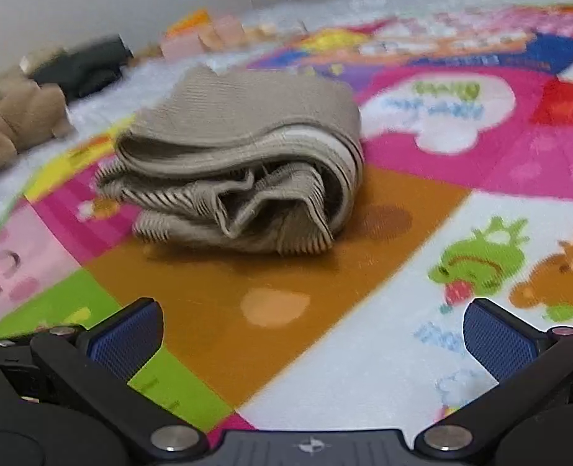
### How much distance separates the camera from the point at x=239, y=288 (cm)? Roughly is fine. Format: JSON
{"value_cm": 25}

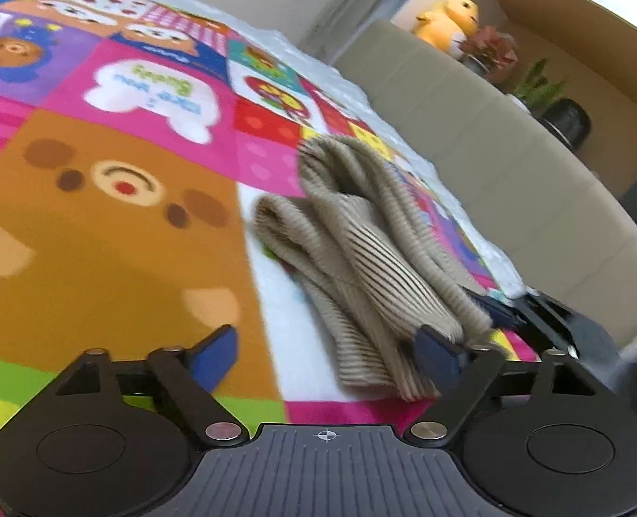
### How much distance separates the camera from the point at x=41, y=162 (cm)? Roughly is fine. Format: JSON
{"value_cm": 16}

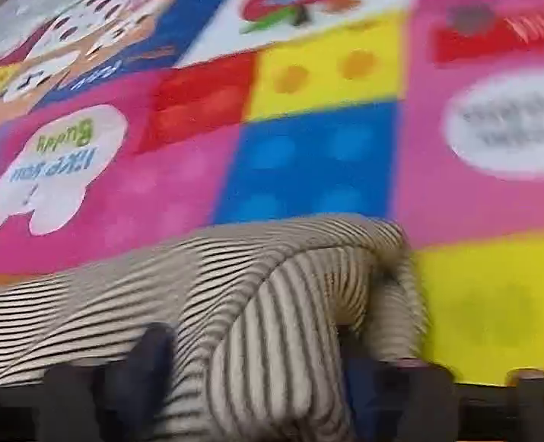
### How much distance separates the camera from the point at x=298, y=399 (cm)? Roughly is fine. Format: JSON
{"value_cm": 10}

